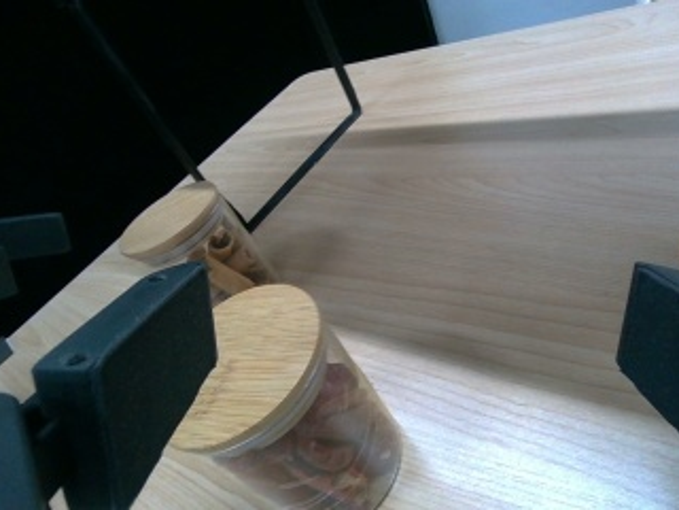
Input: Hey, which is nearer the camera, the spot at 595,175 or the spot at 223,156?
Output: The spot at 595,175.
Input: what is distance between the spot at 245,211 and the spot at 467,281
Output: 213 mm.
Input: How much distance separates the camera from the spot at 421,479?
Output: 152 mm.
Input: Looking at this photo, would you say the spot at 467,281 is nearer to the camera than the spot at 245,211? Return a boolean.
Output: True
Input: Please tell me the depth of the spot at 599,217 as seen from the camera.
Output: 197 mm.
Input: please estimate depth for the spot at 544,113
Output: 280 mm.
